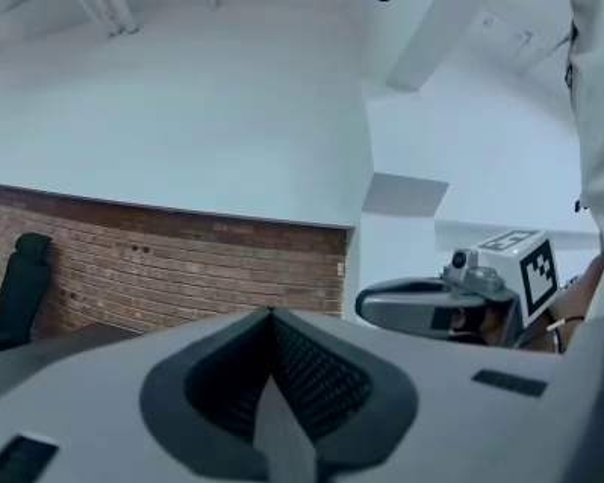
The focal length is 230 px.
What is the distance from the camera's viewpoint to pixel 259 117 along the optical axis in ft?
3.54

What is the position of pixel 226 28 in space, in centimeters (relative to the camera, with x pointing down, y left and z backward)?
(-147.2, 48.7, -109.6)

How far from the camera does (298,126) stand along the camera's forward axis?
43.66 inches

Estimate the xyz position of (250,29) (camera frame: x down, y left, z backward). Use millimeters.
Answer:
(-1446, 312, -1124)

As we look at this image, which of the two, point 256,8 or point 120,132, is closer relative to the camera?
point 120,132

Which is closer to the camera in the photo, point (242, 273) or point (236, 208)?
point (236, 208)

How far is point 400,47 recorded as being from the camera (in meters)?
0.78

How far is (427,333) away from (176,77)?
1.59 metres

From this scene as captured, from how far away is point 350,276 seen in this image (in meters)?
1.16

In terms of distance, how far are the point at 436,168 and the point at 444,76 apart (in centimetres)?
93.3

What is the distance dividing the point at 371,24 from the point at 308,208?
46.97 inches

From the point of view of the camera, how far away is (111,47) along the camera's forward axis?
3.078 feet

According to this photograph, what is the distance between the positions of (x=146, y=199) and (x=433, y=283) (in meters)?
1.18

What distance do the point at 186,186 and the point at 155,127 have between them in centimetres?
42.3

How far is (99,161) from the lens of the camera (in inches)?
35.80

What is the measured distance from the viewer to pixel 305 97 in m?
1.13

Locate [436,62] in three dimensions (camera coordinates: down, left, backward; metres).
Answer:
(-0.795, -0.676, -0.815)

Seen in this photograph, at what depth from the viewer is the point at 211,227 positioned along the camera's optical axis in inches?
44.42

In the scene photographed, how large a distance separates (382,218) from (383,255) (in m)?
0.17

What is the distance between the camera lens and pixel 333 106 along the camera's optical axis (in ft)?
3.79

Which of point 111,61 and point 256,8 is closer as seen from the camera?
point 111,61
